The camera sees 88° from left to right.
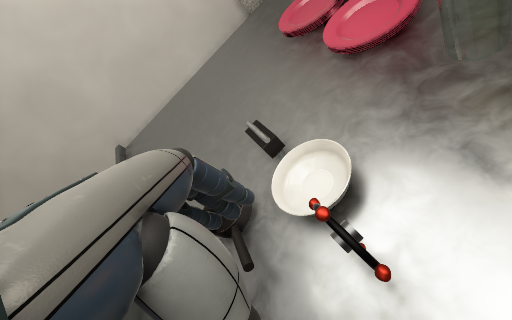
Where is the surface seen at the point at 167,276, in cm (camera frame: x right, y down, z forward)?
(-2.5, 3.2, 7.4)

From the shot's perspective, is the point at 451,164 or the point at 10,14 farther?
the point at 10,14

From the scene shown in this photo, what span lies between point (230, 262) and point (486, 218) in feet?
1.472

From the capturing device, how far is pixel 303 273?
1.620ft

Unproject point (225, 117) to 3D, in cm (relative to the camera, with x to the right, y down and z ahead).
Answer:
(-11.4, -15.9, 98.9)

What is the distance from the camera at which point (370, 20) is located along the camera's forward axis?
29.13 inches

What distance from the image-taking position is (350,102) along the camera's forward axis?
654mm

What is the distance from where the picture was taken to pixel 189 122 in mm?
1156

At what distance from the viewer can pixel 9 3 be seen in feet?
3.471

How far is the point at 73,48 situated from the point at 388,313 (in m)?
1.512

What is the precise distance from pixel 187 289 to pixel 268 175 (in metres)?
0.615

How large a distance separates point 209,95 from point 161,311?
3.841 ft

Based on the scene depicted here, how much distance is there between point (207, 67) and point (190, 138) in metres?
0.515

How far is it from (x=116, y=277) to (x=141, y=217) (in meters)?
0.019

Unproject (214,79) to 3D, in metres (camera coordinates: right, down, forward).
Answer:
(-0.196, -0.381, 1.247)

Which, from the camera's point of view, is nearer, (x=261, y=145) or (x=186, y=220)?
(x=186, y=220)

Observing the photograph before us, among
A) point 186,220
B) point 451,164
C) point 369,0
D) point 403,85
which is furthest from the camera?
point 369,0

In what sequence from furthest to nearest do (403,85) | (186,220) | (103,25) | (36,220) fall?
(103,25) → (403,85) → (186,220) → (36,220)

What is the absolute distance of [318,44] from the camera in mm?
878

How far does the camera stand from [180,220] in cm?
8.3

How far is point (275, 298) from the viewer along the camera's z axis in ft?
1.640

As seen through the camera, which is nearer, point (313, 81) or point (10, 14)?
point (313, 81)

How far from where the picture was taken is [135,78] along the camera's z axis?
54.19 inches
